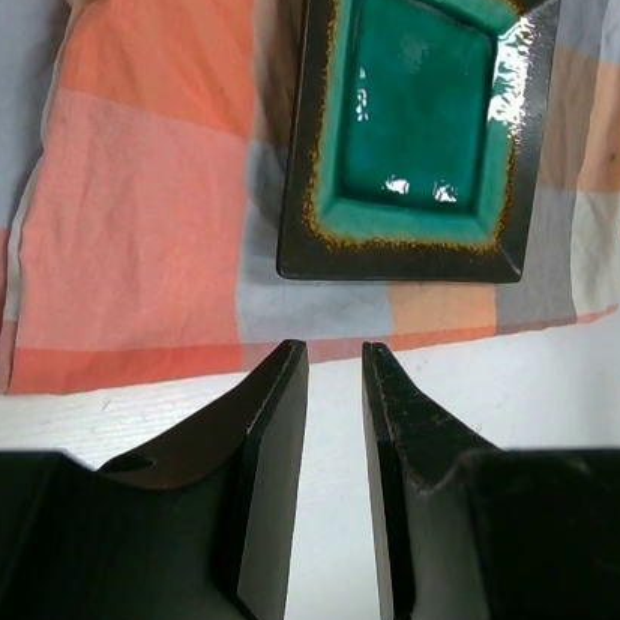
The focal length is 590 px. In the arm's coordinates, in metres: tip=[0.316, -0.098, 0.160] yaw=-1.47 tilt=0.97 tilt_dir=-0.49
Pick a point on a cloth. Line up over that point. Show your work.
Cloth: pixel (137, 39)
Where the gripper would land: (137, 291)
Offset right in the picture ≈ 0.002 m
Offset up in the picture ≈ 0.104 m
Picture right, in the arm's axes = (cos(yaw), sin(yaw)) = (cos(-1.47), sin(-1.47)) = (0.101, -0.995)
Picture up, in the arm's axes = (-sin(yaw), cos(yaw)) = (0.995, 0.101)
Move = offset right · picture right + offset up · picture up = 0.002 · (0.101, -0.995) + 0.104 · (0.995, 0.101) = (0.104, 0.009) m
Target = tip + move = (0.316, -0.098) + (0.104, 0.009) = (0.420, -0.089) m
Length of the move = √(0.104² + 0.009²) = 0.104 m
Already lined up (within 0.02 m)? 0.104 ≥ 0.02, so no
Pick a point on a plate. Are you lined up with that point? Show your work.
Plate: pixel (431, 24)
Where the gripper would land: (137, 291)
Offset right in the picture ≈ 0.176 m
Offset up in the picture ≈ 0.142 m
Picture right, in the arm's axes = (cos(yaw), sin(yaw)) = (cos(-1.47), sin(-1.47)) = (0.101, -0.995)
Picture up, in the arm's axes = (-sin(yaw), cos(yaw)) = (0.995, 0.101)
Move = offset right · picture right + offset up · picture up = 0.176 · (0.101, -0.995) + 0.142 · (0.995, 0.101) = (0.159, -0.161) m
Target = tip + move = (0.316, -0.098) + (0.159, -0.161) = (0.475, -0.259) m
Length of the move = √(0.159² + (-0.161)²) = 0.226 m
Lined up (within 0.02 m)? 0.226 ≥ 0.02, so no
